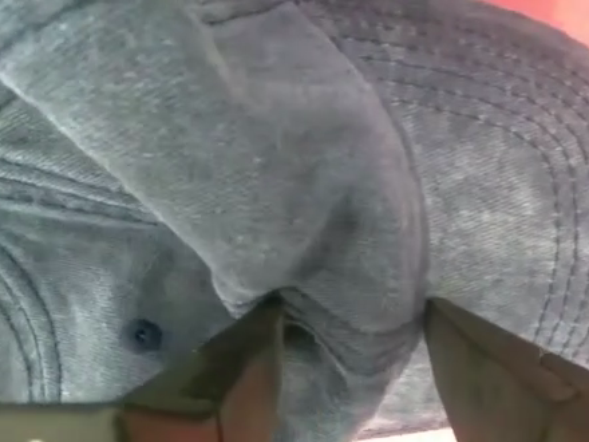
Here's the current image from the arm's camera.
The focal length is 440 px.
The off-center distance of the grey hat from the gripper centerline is 4.2 cm to the left.
